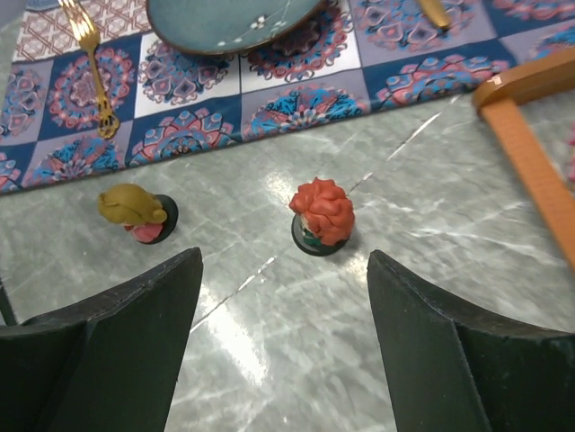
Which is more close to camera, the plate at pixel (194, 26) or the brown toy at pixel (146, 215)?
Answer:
the brown toy
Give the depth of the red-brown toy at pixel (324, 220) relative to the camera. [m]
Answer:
0.226 m
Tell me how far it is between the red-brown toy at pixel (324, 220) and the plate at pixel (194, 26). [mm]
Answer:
277 mm
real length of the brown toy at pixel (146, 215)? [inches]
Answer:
2.6 in
